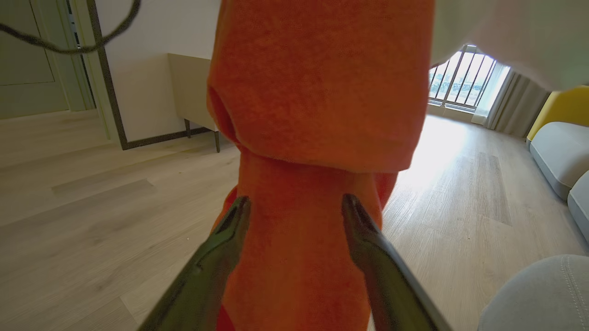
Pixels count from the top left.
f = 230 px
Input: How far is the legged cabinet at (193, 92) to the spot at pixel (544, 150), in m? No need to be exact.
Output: 2.4
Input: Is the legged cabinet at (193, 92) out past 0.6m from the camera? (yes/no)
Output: yes
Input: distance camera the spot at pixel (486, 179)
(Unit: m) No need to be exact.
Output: 1.4
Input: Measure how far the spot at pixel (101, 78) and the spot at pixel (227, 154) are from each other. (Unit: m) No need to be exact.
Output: 0.7
